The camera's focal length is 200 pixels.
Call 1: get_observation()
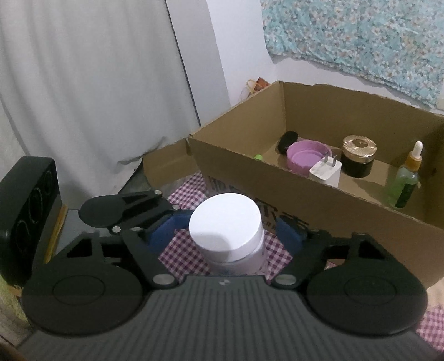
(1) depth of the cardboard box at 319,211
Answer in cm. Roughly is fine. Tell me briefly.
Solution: Approximately 17 centimetres.
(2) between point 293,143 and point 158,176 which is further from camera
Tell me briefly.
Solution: That's point 158,176.
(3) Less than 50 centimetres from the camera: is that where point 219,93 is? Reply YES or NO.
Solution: NO
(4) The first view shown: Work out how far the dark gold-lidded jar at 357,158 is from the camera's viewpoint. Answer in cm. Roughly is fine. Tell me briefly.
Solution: Maybe 25 centimetres.
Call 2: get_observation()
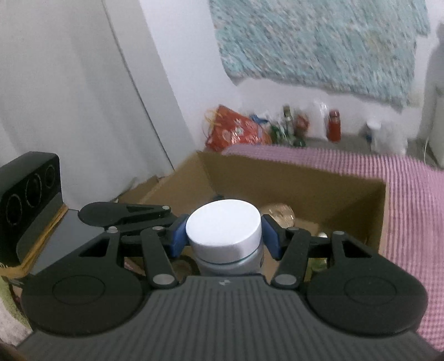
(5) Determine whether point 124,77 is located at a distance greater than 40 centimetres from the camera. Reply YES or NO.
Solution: YES
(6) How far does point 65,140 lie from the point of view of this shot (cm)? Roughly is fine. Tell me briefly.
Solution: Close to 82 centimetres.
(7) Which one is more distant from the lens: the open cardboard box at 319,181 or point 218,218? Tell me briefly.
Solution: The open cardboard box at 319,181 is more distant.
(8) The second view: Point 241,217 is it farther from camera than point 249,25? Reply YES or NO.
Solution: NO
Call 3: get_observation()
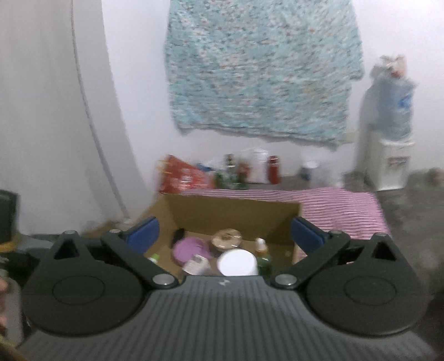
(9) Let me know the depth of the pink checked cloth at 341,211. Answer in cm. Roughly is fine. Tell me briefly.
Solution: The depth is 44 centimetres.
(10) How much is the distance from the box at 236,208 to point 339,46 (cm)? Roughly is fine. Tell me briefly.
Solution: approx 133 centimetres
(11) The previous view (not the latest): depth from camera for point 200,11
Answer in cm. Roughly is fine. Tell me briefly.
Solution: Roughly 102 centimetres from the viewpoint.
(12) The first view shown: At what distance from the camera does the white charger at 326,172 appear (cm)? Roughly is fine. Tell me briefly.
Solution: The depth is 23 centimetres.
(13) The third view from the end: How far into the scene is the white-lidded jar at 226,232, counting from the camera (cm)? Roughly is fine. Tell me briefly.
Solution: It's 10 centimetres away.
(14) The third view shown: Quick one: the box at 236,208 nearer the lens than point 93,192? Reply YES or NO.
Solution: YES
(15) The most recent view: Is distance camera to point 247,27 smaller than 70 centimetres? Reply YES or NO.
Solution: NO
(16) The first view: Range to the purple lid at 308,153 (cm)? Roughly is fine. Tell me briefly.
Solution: It's 30 centimetres away.
